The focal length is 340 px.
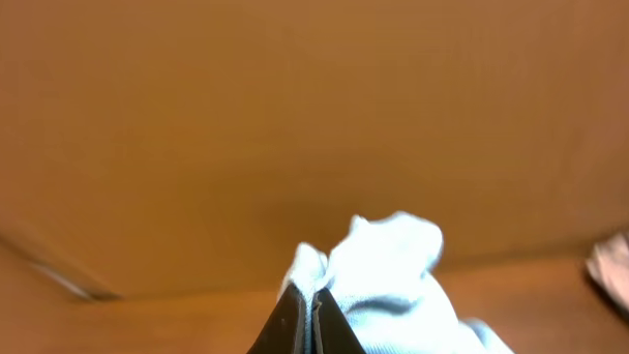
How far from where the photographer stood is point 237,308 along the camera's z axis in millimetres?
666

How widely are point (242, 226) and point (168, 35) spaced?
30.0 centimetres

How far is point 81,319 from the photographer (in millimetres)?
676

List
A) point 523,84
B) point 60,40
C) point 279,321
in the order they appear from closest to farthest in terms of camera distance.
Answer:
point 279,321 < point 60,40 < point 523,84

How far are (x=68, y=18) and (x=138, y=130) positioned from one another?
0.12 m

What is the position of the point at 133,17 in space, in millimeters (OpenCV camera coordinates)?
(-157, -139, 290)

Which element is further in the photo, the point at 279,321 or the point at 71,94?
the point at 71,94

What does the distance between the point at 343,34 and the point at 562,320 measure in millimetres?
628

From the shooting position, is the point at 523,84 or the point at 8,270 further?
the point at 8,270

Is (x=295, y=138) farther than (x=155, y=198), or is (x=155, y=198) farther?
(x=155, y=198)

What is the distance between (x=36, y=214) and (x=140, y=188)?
174 millimetres

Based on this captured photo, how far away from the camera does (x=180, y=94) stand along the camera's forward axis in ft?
1.14

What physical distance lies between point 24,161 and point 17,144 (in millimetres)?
28

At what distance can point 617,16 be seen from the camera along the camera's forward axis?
1.121ft

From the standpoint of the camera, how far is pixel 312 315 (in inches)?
2.98

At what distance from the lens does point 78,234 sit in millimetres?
512

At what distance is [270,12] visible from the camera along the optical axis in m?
0.30

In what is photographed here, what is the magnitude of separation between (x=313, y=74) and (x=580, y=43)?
286 millimetres

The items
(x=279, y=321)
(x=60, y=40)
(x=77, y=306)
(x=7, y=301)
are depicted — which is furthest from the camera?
(x=77, y=306)

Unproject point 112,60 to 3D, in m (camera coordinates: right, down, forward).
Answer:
(-0.193, -0.111, 0.317)

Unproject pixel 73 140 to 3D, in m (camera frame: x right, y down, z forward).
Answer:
(-0.278, -0.042, 0.382)

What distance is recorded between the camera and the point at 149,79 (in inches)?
13.13

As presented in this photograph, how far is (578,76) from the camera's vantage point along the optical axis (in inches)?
15.22
